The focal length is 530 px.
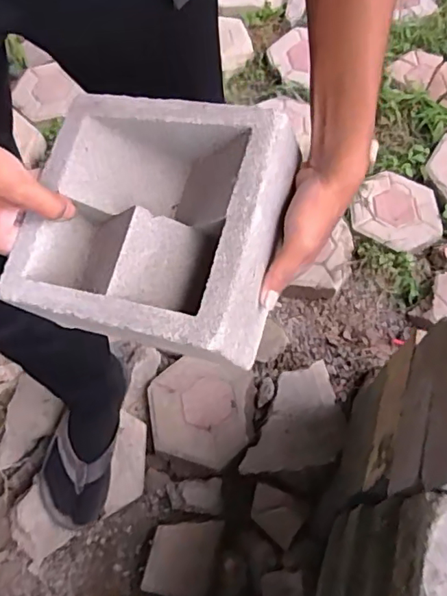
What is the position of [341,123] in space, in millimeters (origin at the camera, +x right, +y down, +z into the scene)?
(95, -140, 410)

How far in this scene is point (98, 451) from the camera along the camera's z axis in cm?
84.6

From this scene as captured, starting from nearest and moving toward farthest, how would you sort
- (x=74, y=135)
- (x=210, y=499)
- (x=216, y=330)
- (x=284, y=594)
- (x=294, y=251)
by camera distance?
(x=216, y=330) < (x=294, y=251) < (x=74, y=135) < (x=284, y=594) < (x=210, y=499)

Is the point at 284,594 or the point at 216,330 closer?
the point at 216,330

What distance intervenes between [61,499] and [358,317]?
2.100 ft

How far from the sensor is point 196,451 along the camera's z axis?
91.4cm

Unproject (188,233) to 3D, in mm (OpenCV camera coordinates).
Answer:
(-28, -54, 433)

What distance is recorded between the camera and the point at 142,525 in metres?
0.918

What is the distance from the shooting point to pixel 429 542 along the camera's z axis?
1.443ft

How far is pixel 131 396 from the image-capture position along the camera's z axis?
983 millimetres

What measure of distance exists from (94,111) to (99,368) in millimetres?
430

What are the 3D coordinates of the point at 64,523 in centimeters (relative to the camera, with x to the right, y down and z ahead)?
(-24.1, 34.2, 83.7)

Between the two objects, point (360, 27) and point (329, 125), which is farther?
point (329, 125)

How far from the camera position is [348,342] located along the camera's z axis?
1.059 meters

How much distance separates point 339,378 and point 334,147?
0.681 metres

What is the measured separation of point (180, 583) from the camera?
2.705 feet

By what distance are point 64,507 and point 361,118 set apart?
0.734 meters

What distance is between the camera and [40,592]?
0.886 meters

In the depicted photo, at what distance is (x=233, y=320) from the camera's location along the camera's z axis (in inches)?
15.07

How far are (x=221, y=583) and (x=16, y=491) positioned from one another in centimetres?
38.4

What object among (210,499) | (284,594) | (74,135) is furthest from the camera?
(210,499)

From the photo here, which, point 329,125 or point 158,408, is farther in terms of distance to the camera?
point 158,408

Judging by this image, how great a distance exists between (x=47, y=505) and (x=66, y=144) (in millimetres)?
612
